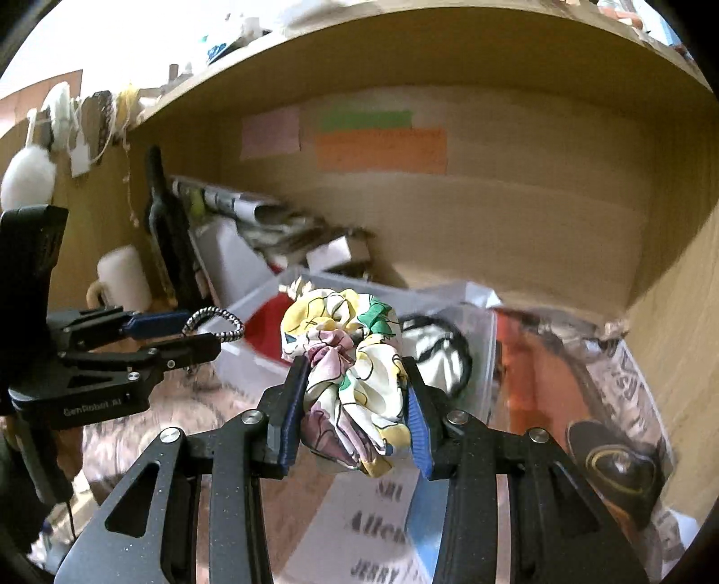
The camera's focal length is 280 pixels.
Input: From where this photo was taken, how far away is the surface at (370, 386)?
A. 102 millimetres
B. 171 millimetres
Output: A
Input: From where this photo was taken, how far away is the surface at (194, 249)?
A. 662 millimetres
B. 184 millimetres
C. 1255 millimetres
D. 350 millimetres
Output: D
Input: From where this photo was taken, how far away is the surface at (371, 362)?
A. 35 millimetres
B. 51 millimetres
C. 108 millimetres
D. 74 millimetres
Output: C
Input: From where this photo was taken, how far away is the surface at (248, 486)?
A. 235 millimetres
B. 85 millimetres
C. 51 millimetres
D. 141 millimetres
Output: C
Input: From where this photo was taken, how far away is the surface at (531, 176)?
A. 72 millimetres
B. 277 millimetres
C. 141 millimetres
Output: B
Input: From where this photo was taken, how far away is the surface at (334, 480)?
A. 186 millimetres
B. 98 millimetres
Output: A
